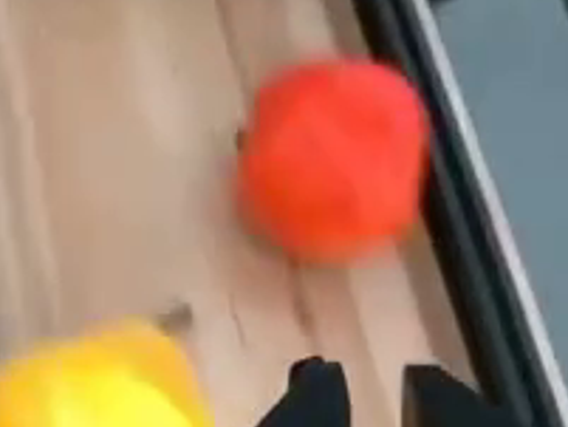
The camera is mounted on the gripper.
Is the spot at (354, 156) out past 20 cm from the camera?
Yes.
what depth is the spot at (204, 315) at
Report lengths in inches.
It's roughly 13.5 in from the lens.
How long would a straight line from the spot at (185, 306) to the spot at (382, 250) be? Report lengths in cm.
Roughly 8.8 cm.
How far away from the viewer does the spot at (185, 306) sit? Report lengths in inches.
Roughly 13.4 in from the viewpoint.
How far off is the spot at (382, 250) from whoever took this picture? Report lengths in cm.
37.9 cm, roughly.
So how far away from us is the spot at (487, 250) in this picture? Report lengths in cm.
It's roughly 37.4 cm from the lens.
